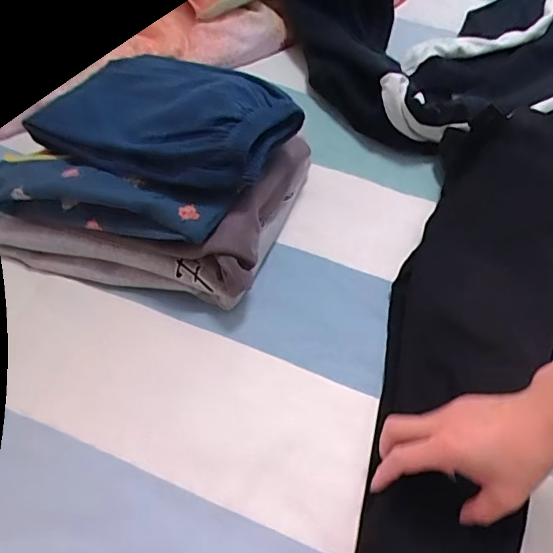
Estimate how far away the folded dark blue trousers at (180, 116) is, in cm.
51.4
